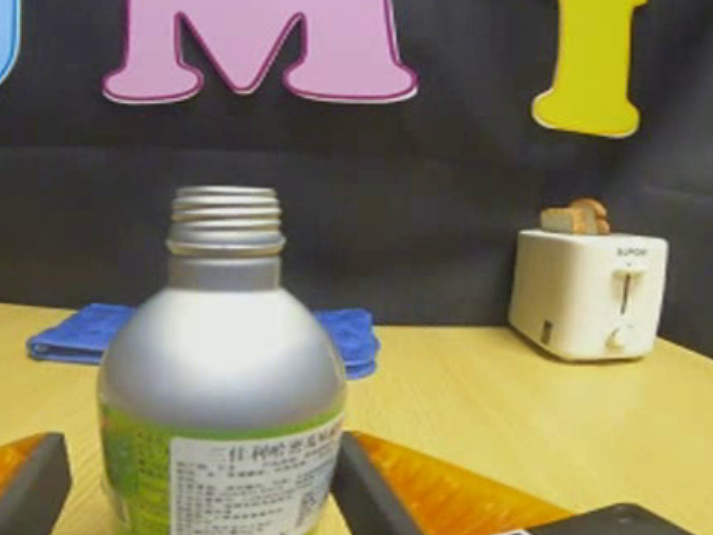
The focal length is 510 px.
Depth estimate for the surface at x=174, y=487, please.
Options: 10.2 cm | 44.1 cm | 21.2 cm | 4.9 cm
10.2 cm
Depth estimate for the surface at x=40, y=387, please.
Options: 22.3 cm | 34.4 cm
34.4 cm
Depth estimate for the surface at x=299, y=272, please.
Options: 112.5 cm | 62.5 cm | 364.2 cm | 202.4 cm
62.5 cm
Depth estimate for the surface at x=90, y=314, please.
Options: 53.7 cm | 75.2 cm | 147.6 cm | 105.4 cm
53.7 cm
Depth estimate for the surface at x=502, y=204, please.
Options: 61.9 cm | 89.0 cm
61.9 cm
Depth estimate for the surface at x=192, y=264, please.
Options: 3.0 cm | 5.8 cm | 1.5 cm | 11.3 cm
11.3 cm
